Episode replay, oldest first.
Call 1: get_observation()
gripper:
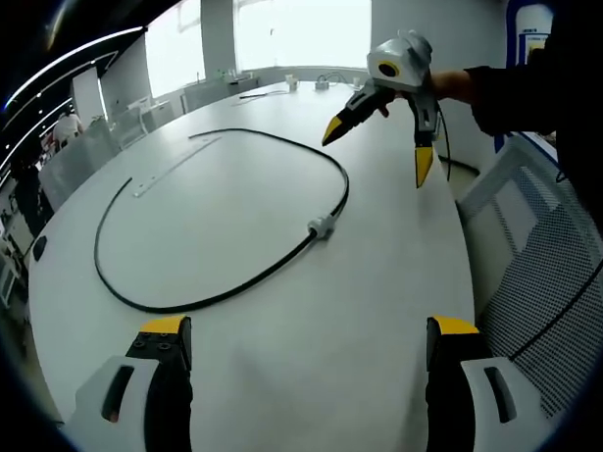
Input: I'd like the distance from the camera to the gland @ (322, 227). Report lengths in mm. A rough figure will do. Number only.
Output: 234
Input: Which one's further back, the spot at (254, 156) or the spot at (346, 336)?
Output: spot at (254, 156)
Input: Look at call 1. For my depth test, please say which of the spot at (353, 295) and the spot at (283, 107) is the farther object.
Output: spot at (283, 107)
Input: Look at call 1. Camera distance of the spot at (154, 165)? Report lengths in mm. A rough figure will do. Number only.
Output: 450
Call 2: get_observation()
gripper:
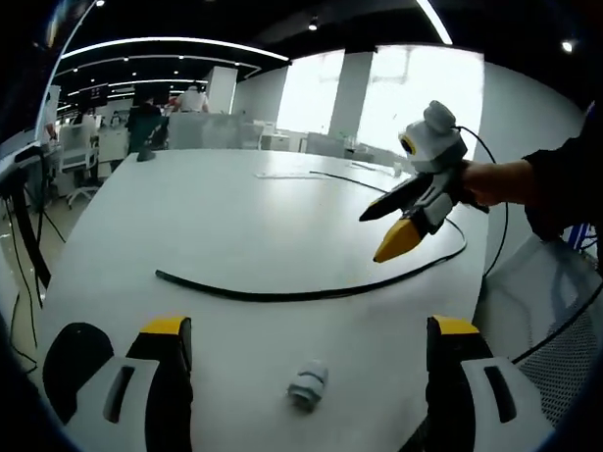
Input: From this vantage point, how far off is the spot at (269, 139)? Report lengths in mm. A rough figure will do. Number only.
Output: 3619
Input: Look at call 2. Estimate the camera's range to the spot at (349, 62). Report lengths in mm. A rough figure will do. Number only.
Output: 2801
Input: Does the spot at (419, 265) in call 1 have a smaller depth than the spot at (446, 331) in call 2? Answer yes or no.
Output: No.
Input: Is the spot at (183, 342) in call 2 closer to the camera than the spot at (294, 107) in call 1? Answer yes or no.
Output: Yes.
